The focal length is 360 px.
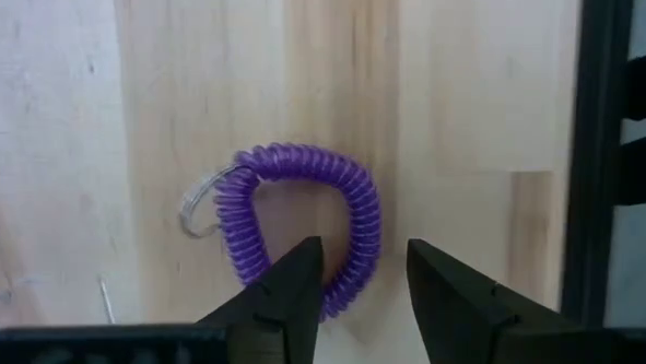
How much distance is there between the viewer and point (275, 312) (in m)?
0.06

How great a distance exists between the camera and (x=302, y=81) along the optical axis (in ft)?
0.33

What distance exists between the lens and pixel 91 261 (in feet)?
0.33

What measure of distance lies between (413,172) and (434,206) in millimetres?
13

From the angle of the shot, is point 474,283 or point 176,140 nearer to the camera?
point 474,283

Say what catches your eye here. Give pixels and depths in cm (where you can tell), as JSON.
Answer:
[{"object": "purple spring keychain", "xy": [357, 214], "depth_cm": 10.0}, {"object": "small metal ring", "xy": [198, 204]}]

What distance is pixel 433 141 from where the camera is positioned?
4.31 inches

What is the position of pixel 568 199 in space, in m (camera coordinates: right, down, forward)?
(0.085, 0.006, 0.119)

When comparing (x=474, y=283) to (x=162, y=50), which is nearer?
(x=474, y=283)

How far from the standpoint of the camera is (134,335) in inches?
1.40

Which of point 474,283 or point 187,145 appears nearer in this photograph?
point 474,283

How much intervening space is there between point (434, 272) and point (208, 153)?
6.8 centimetres

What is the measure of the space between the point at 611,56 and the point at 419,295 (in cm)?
10.3

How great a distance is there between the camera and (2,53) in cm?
9.1

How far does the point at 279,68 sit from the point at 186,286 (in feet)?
0.23

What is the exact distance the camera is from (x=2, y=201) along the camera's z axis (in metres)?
0.09

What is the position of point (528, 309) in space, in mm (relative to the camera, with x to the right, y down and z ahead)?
(38, 23, 62)

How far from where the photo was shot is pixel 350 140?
0.347 feet
